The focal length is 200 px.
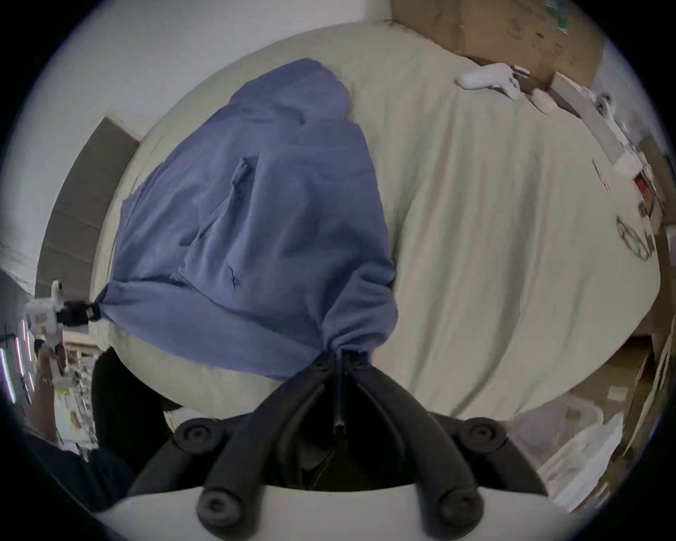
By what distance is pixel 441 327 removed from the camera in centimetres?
12.5

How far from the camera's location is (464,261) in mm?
131

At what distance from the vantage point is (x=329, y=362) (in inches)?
3.57

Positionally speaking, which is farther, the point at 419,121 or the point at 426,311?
the point at 419,121

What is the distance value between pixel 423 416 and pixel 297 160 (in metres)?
0.18

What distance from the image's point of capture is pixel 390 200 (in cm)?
15.3

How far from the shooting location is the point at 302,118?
6.28 inches

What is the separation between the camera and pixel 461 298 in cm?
12.6

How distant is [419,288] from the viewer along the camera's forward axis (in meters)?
0.14

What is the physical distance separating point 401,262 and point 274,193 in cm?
11.0

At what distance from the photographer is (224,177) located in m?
0.16

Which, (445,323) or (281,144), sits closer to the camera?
(445,323)

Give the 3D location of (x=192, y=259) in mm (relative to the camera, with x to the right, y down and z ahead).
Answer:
(-129, -10, 147)

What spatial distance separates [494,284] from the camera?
122 mm

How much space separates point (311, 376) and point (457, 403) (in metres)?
0.12

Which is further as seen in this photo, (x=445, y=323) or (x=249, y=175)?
(x=249, y=175)

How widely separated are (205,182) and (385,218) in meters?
0.18

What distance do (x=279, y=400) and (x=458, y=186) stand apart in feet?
0.63

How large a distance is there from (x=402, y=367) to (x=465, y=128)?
0.803ft

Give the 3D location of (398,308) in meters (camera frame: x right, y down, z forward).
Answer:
(0.042, 0.026, 0.134)

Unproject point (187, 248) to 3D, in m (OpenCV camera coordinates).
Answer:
(-0.139, -0.021, 0.151)
